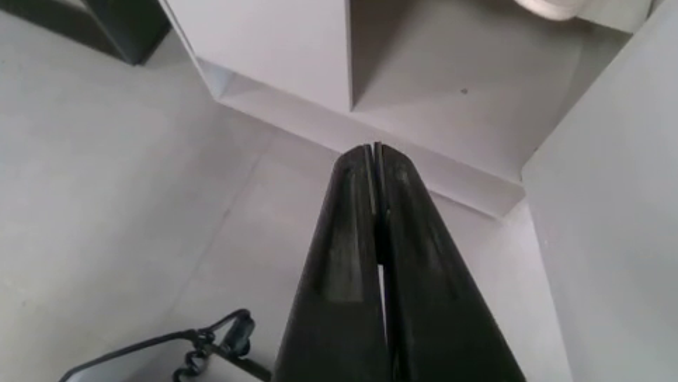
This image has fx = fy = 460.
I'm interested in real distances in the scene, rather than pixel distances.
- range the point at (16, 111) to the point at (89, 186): 24.8 cm
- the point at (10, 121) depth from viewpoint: 89.4 cm
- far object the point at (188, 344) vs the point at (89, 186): the point at (89, 186)
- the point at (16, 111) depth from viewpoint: 90.0 cm
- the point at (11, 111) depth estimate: 90.1 cm
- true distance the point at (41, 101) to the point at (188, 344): 64.4 cm
